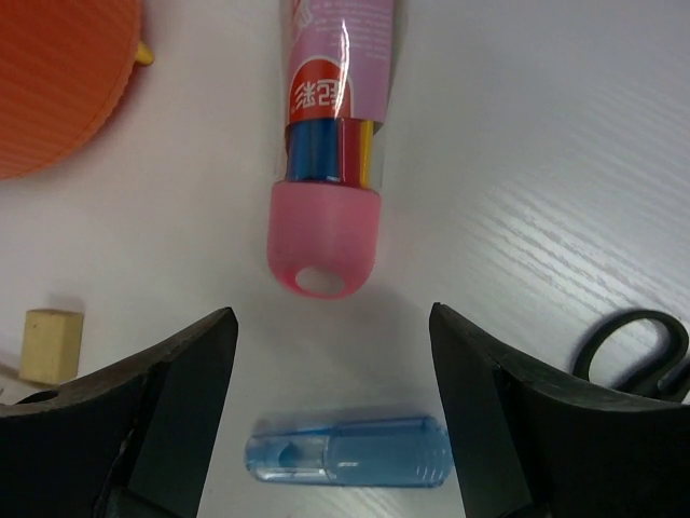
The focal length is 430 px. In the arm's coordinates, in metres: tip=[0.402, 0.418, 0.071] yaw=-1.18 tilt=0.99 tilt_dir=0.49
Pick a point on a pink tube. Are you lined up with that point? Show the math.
Pink tube: pixel (329, 162)
Going straight down, the gripper lands at: (348, 315)
Error right in the picture: about 0.000 m
Error up in the picture: about 0.054 m
Picture right, in the arm's axes = (cos(yaw), sin(yaw)) = (cos(-1.18), sin(-1.18)) = (0.381, -0.925)
Picture up, in the arm's axes = (-sin(yaw), cos(yaw)) = (0.925, 0.381)
Move = error right * picture right + error up * picture up = 0.000 * (0.381, -0.925) + 0.054 * (0.925, 0.381) = (0.050, 0.021) m
Goal = tip + move = (0.402, 0.418) + (0.050, 0.021) = (0.452, 0.439) m
Length of the move = sqrt(0.050^2 + 0.021^2) = 0.054 m
Lined up (within 0.02 m)? 0.054 >= 0.02, so no
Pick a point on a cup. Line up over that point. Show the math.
Cup: pixel (54, 76)
Going straight down, the gripper lands at: (348, 315)
Error right in the picture: about -0.112 m
Error up in the picture: about 0.097 m
Picture right, in the arm's axes = (cos(yaw), sin(yaw)) = (cos(-1.18), sin(-1.18)) = (0.381, -0.925)
Picture up, in the arm's axes = (-sin(yaw), cos(yaw)) = (0.925, 0.381)
Move = error right * picture right + error up * picture up = -0.112 * (0.381, -0.925) + 0.097 * (0.925, 0.381) = (0.047, 0.141) m
Goal = tip + move = (0.402, 0.418) + (0.047, 0.141) = (0.449, 0.559) m
Length of the move = sqrt(0.047^2 + 0.141^2) = 0.149 m
Lined up to begin with (within 0.02 m)? 0.149 >= 0.02, so no
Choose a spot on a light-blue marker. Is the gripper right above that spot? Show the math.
Light-blue marker: pixel (345, 454)
Going straight down, the gripper lands at: (348, 315)
Error right in the picture: about -0.001 m
Error up in the picture: about -0.056 m
Picture right, in the arm's axes = (cos(yaw), sin(yaw)) = (cos(-1.18), sin(-1.18)) = (0.381, -0.925)
Picture up, in the arm's axes = (-sin(yaw), cos(yaw)) = (0.925, 0.381)
Move = error right * picture right + error up * picture up = -0.001 * (0.381, -0.925) + (-0.056) * (0.925, 0.381) = (-0.052, -0.020) m
Goal = tip + move = (0.402, 0.418) + (-0.052, -0.020) = (0.350, 0.398) m
Length of the move = sqrt((-0.052)^2 + (-0.020)^2) = 0.056 m
Lined up (within 0.02 m)? 0.056 >= 0.02, so no
